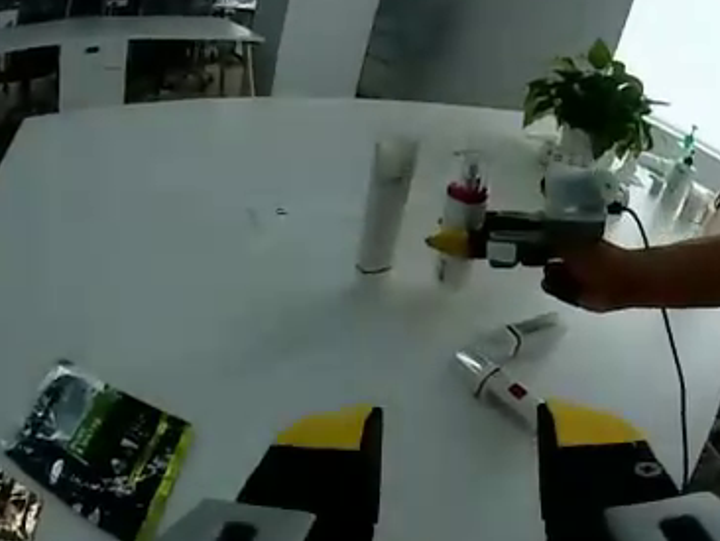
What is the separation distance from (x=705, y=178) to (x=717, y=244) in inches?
83.04

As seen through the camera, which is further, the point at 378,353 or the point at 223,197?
the point at 223,197

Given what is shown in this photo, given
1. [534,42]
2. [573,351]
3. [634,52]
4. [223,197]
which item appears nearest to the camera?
[573,351]

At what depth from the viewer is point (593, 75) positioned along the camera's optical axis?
894 mm

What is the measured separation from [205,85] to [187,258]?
3.645 m

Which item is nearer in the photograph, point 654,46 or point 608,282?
point 608,282

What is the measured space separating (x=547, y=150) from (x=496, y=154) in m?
0.158

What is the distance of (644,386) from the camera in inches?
15.50

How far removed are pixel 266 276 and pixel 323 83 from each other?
2695mm

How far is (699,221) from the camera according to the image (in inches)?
34.71

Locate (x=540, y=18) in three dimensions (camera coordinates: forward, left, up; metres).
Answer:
(2.243, -1.156, 1.704)

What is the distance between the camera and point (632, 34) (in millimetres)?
1807

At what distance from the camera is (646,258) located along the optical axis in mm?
331

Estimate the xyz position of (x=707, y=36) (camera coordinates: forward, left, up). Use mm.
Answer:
(1437, -1896, 1297)

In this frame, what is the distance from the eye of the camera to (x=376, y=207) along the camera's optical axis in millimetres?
409

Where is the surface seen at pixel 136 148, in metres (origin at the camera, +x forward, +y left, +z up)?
(0.667, 0.424, 0.202)

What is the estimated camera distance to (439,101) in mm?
3112

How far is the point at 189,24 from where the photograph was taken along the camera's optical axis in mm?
2240

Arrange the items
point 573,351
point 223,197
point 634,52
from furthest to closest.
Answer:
point 634,52, point 223,197, point 573,351

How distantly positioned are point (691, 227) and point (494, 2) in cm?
244.0

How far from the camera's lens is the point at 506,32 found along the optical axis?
2471 millimetres

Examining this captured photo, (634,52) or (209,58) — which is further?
(209,58)

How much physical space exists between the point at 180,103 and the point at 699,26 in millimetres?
2582
